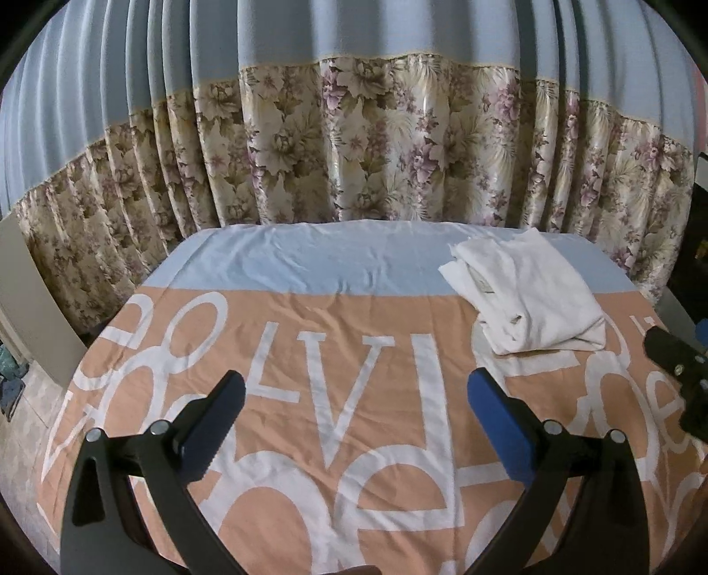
> How much distance separates the camera from the spot at pixel (523,381)? I need it in centimetres.
24.7 cm
> Is the spot at pixel (227,166) nearer the camera than the spot at pixel (411,141), or is it the reverse?
the spot at pixel (411,141)
> which is deeper the spot at pixel (525,103) or the spot at pixel (529,382)
the spot at pixel (525,103)
